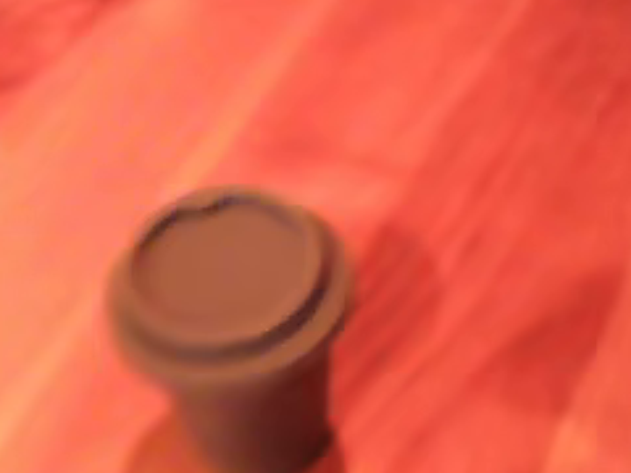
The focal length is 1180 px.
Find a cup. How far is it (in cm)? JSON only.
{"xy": [235, 285], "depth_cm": 16.4}
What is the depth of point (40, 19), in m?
0.286
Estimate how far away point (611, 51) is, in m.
0.250
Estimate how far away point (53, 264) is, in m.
0.230
